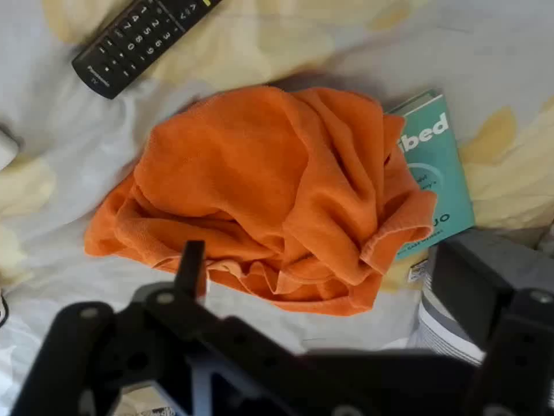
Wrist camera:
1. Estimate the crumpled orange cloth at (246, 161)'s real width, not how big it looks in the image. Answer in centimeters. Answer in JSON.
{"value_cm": 30.6}
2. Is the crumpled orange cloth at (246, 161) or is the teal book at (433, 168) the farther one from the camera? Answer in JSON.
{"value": "teal book"}
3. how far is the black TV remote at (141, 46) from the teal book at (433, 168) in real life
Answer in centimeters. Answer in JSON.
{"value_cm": 38.3}
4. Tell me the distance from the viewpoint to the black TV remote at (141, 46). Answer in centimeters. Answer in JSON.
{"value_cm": 39.4}
